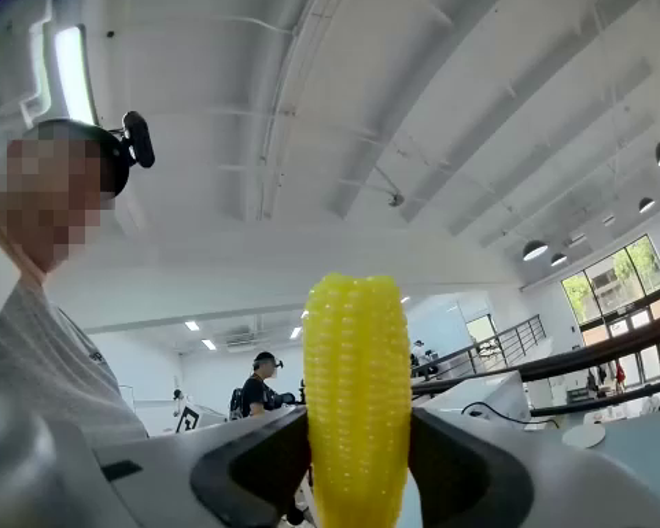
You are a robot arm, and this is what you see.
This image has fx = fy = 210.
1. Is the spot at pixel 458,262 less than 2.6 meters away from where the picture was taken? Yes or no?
No
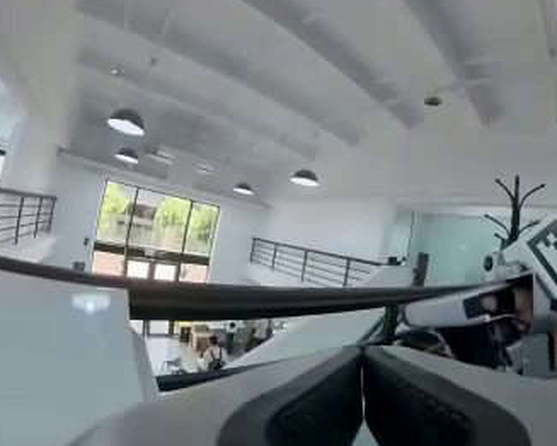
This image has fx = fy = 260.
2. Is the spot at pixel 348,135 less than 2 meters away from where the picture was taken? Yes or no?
No
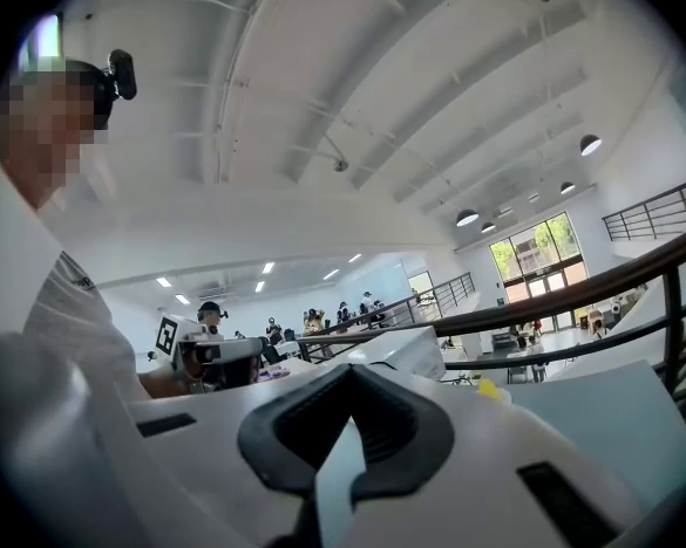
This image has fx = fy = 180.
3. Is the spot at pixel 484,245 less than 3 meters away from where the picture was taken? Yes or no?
No
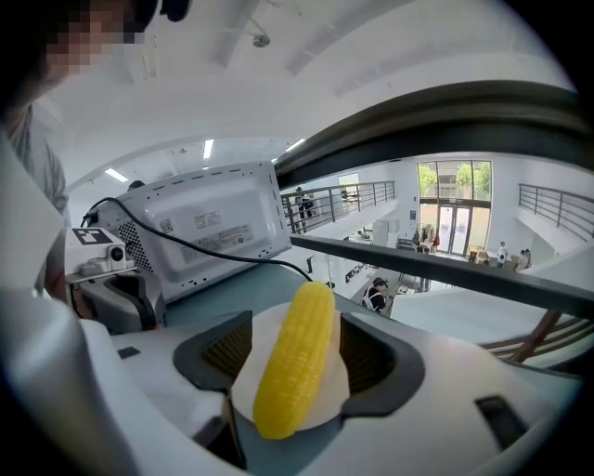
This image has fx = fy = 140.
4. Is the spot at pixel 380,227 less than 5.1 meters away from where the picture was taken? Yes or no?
No
